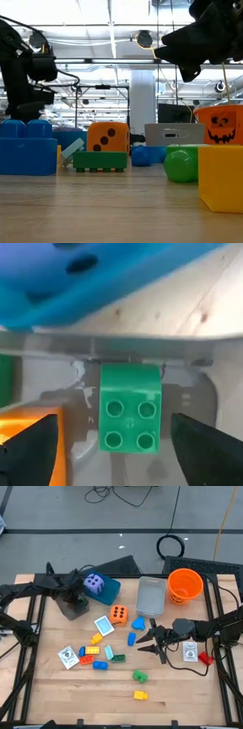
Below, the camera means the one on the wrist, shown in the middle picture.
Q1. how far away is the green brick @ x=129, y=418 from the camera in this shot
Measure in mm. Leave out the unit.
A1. 121

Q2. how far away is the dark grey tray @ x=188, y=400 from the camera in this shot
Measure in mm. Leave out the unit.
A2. 141

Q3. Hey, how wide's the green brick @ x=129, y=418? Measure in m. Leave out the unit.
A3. 0.030

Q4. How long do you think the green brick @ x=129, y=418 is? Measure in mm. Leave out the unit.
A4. 47

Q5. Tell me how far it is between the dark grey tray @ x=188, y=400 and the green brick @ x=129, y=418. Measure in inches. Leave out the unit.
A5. 1.7

